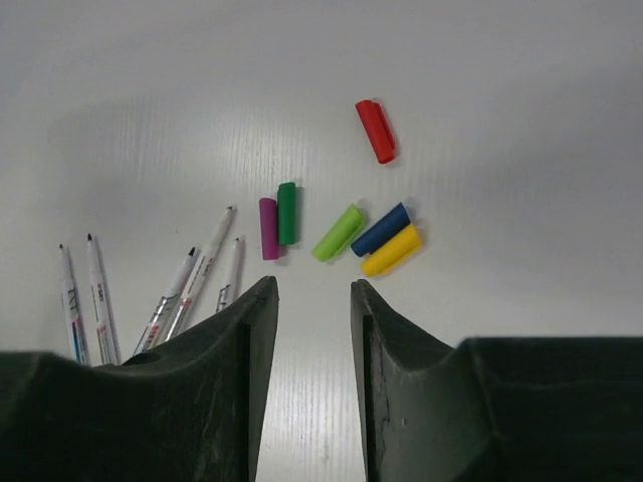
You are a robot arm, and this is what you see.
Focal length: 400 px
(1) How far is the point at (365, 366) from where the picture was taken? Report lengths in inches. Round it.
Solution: 4 inches.
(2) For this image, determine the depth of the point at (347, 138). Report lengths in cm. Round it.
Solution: 26 centimeters.
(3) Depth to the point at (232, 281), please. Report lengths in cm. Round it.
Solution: 28 centimeters.
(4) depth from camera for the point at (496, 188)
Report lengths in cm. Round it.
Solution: 23 centimeters.
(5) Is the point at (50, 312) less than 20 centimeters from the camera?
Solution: No.
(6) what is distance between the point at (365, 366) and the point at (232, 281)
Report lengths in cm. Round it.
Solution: 20 centimeters.
